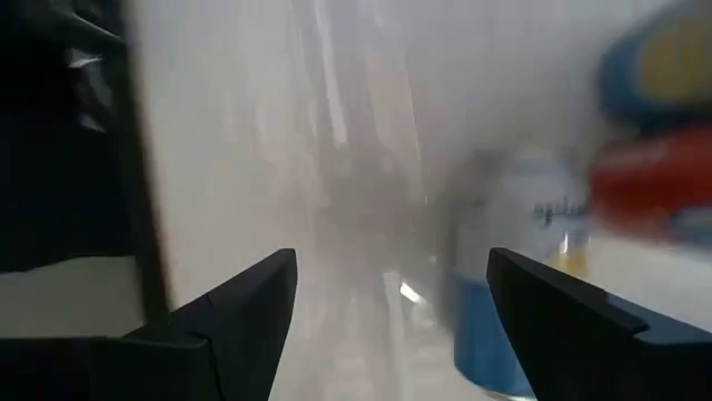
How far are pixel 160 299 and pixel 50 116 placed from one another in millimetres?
149

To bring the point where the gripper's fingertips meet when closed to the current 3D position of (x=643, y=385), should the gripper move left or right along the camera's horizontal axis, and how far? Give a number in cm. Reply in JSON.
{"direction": "right", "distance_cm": 3.3}

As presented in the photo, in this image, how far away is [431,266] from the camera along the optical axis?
0.23 meters

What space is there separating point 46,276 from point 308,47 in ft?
0.80

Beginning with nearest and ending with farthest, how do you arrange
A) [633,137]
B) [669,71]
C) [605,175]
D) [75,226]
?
[669,71] → [605,175] → [633,137] → [75,226]

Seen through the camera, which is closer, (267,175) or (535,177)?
(535,177)

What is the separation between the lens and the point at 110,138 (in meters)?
0.25

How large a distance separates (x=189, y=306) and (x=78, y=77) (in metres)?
0.26

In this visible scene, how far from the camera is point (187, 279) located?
0.24 m

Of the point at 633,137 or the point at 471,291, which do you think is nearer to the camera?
the point at 471,291

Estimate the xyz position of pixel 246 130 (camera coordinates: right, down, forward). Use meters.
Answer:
(-0.076, -0.047, 0.239)

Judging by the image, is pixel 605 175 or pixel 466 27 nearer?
pixel 605 175

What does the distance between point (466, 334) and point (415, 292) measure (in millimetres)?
62

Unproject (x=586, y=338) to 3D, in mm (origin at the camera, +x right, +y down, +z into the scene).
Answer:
(42, 25, 66)

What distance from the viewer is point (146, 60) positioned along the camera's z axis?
0.796 ft

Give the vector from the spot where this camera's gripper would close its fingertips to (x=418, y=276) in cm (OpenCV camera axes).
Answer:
(2.7, 3.0, 12.4)

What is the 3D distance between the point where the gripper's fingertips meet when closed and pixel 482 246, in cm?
8.1

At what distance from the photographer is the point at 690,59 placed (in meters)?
0.15

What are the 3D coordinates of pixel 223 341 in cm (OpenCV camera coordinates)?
(-2.4, 2.4, 6.3)

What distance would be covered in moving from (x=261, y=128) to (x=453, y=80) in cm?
12.7

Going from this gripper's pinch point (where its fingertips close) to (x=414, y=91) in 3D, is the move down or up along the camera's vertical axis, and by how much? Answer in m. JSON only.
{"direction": "up", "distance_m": 0.088}

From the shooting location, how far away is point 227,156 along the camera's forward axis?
0.788ft

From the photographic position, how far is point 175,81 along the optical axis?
0.24 meters

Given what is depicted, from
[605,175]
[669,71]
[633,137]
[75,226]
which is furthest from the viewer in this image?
[75,226]

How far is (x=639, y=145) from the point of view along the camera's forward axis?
7.26 inches

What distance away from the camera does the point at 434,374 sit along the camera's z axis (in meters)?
0.23

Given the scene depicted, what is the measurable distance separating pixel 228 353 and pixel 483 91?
8.42 inches
